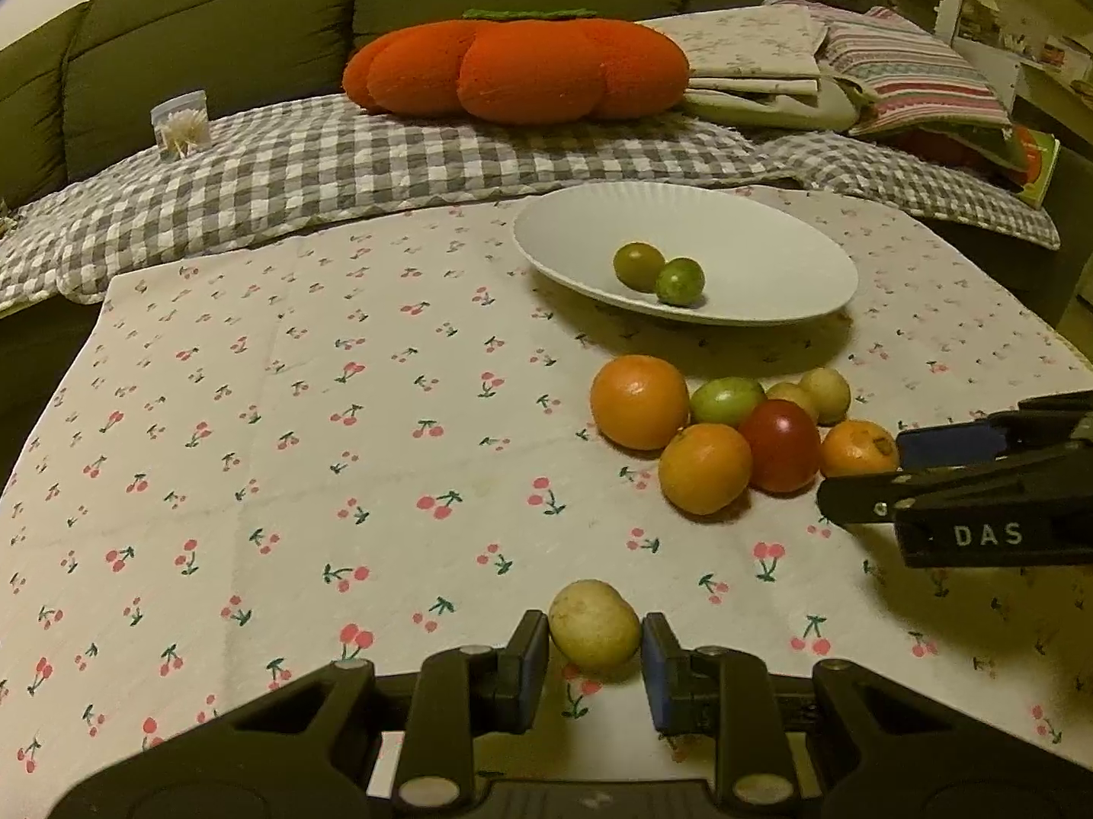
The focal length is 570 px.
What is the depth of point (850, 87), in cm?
55.9
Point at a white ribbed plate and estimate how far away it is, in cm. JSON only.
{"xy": [770, 270], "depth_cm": 34.5}
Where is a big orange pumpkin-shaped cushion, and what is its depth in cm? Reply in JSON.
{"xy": [524, 70], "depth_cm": 37.9}
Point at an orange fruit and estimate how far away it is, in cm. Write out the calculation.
Location: (639, 393)
Edge pixels: (590, 403), (688, 403)
Span in pixels = 688 - 590 = 98 px
Physical span ~ 4.0 cm
Distance from the camera = focal length * physical span / span in pixels = 570 * 4.0 / 98 = 23.3 cm
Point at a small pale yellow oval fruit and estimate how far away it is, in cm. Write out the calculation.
Location: (596, 627)
Edge pixels: (561, 590), (625, 662)
Span in pixels = sqrt((625 - 561)**2 + (662 - 590)**2) = 96 px
Physical span ~ 2.6 cm
Distance from the camera = focal length * physical span / span in pixels = 570 * 2.6 / 96 = 15.4 cm
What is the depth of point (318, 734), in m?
0.068
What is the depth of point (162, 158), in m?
0.419
